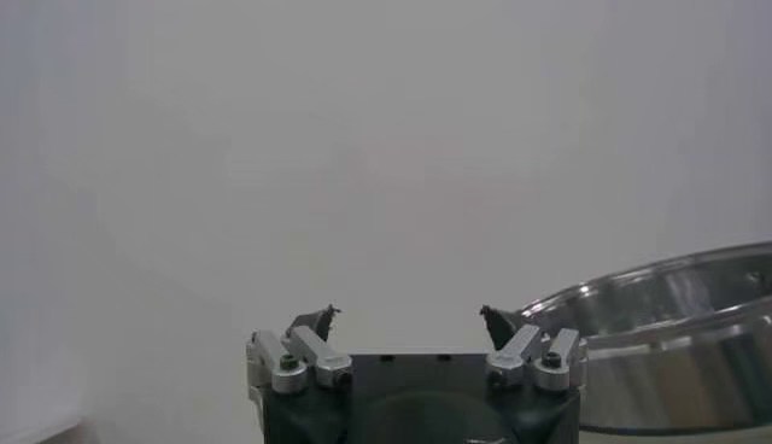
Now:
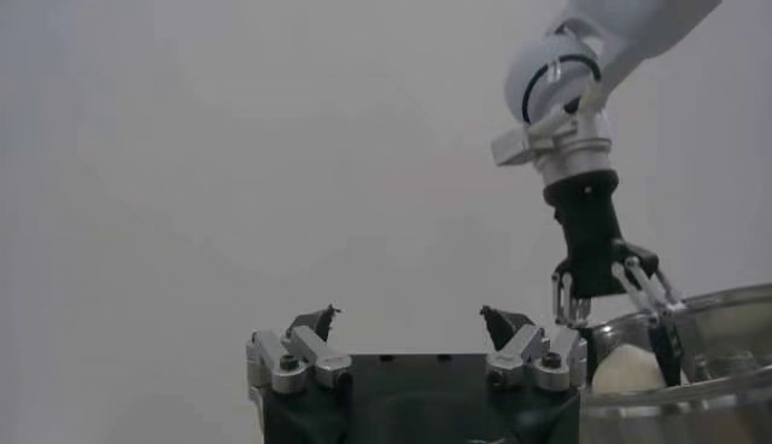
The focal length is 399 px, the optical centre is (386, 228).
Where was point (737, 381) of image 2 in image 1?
[692, 324]
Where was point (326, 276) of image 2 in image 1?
[315, 236]
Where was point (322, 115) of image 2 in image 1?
[313, 74]
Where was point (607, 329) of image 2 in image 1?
[584, 289]
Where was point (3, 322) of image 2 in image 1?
out of view
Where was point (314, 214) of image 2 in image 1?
[304, 174]
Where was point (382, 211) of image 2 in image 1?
[372, 173]
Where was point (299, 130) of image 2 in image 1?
[290, 89]
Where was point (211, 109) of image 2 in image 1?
[200, 64]
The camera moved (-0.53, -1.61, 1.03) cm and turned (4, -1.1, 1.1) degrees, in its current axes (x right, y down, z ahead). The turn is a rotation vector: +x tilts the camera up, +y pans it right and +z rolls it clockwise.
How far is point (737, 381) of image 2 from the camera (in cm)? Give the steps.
In image 1: (692, 324)
Lens distortion: small
Corrected for the turn = (692, 324) rotated by (-4, 1.1, -1.1) degrees = (713, 350)
Parallax in y = 350 − 381 = -31 px
Pixels from centre = 350 − 228 = 122 px
Depth = (focal length × move down − pixels from centre × move ahead) ÷ parallax = (399 × (-1.61) − 122 × 1.03) ÷ (-31) = (-642.39 − 125.66) ÷ (-31) = -768.05 ÷ (-31) = 24.8 cm
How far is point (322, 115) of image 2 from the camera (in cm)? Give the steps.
In image 1: (313, 74)
Lens distortion: small
Corrected for the turn = (313, 74) rotated by (-4, 1.1, -1.1) degrees = (320, 107)
Parallax in y = 107 − 115 = -8 px, too small to triangulate
Depth ≈ 60.9 cm
